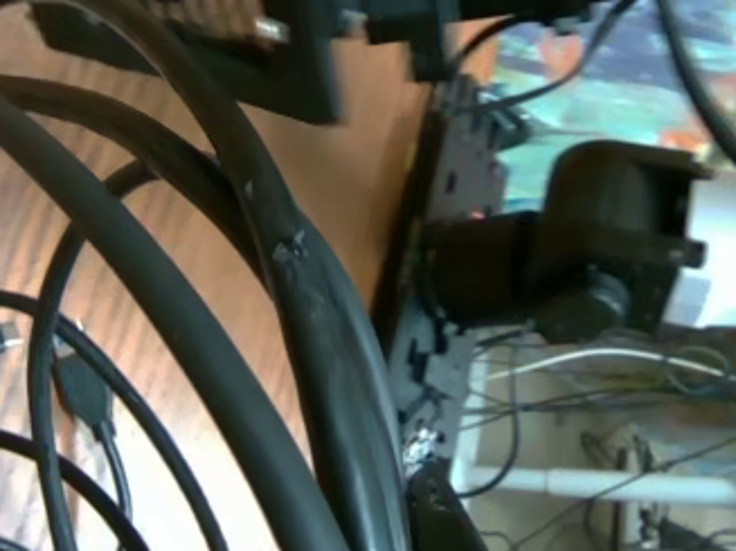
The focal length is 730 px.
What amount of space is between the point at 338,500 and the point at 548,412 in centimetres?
205.0

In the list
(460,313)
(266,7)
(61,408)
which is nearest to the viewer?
(266,7)

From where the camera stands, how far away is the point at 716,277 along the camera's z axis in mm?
307

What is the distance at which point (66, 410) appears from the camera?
0.951ft

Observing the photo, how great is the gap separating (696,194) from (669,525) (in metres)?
2.57

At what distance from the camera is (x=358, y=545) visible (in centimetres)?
6.8

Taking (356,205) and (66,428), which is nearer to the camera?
(66,428)

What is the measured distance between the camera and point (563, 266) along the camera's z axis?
326 millimetres

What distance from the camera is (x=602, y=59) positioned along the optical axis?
1010mm

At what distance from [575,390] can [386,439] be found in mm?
1644

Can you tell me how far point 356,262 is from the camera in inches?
16.34

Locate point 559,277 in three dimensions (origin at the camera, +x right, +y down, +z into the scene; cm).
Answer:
(8.7, 0.1, 33.0)

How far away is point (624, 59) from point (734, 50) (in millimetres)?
143

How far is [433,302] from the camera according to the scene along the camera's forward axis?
399mm

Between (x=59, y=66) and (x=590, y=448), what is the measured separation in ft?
7.01

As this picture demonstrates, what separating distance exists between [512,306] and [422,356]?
0.224ft

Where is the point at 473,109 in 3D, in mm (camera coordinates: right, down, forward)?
(71, -112, 482)

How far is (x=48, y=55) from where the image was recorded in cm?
29.7

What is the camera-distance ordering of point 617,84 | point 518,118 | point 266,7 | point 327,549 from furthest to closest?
point 617,84, point 518,118, point 266,7, point 327,549

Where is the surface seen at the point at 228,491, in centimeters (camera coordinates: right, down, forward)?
(-6.3, 9.7, 34.0)

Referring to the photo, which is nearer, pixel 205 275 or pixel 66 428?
pixel 66 428

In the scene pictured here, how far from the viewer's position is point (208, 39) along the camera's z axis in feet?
0.59
